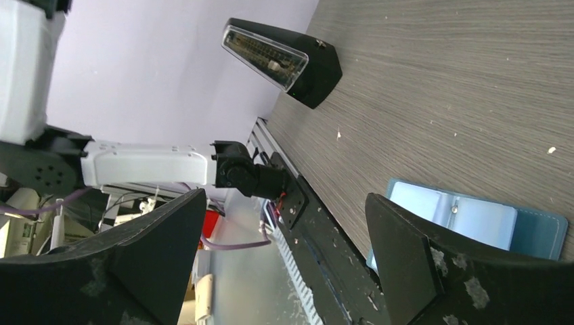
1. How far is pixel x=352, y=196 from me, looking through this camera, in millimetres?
401 mm
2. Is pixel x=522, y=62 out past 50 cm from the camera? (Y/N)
N
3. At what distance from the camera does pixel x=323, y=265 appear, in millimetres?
416 mm
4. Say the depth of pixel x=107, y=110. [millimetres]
696 mm
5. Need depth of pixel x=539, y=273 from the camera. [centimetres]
4.6 cm
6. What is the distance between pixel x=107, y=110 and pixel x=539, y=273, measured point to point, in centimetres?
81.8 cm
